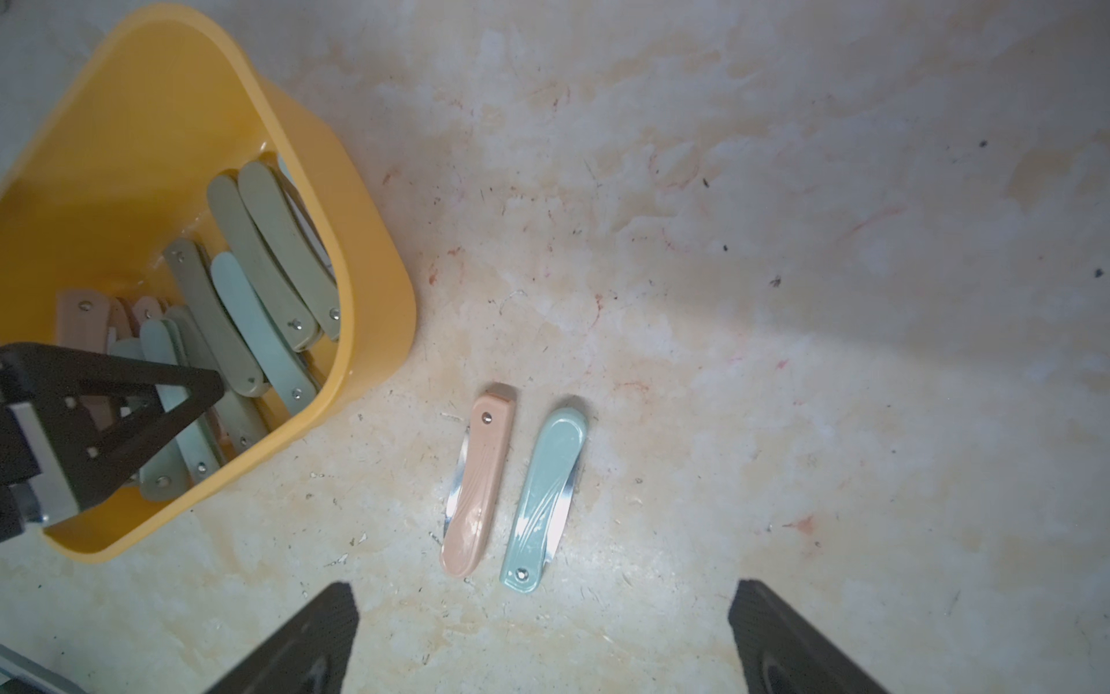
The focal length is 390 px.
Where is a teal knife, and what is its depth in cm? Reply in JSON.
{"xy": [552, 471], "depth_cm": 19.3}
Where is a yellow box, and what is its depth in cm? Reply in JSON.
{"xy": [167, 111], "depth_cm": 17.6}
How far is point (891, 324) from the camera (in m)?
0.159
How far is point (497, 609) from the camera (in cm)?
22.1
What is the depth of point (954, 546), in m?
0.163
